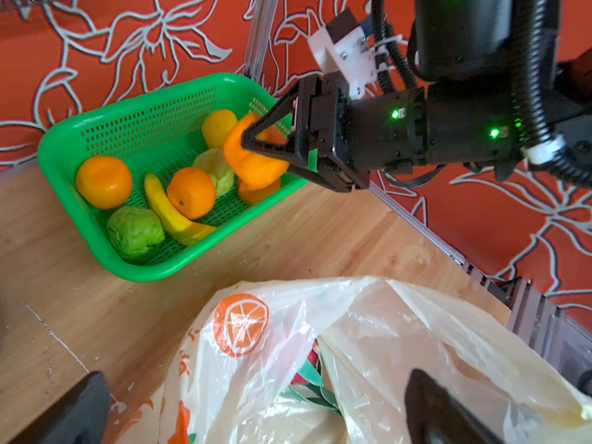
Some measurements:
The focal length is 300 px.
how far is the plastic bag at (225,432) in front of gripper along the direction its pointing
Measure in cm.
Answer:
7.0
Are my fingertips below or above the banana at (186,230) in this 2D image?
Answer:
below
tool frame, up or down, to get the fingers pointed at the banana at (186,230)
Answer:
down
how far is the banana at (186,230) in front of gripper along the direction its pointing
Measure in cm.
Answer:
32.5
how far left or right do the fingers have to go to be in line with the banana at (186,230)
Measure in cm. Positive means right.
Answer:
-9.4
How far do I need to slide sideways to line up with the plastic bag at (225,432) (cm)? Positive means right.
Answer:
-2.0
